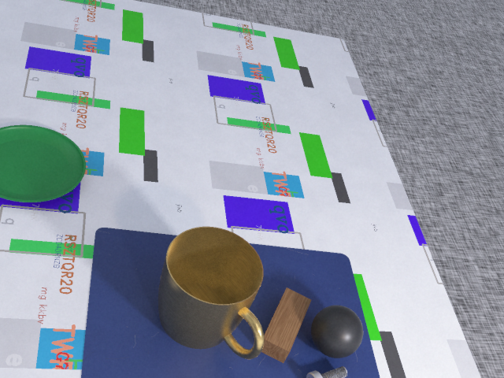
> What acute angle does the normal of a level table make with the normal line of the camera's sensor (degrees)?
49
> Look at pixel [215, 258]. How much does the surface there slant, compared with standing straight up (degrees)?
4
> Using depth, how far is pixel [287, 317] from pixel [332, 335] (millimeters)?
56
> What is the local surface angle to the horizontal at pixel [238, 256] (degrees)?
89
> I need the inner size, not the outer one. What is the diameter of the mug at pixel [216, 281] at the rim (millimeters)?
97
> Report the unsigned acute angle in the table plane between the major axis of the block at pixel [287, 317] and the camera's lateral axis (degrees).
68
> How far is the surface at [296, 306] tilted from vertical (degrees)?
90
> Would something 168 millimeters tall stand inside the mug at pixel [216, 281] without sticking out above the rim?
Nope
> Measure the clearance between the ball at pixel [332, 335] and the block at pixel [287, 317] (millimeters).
10
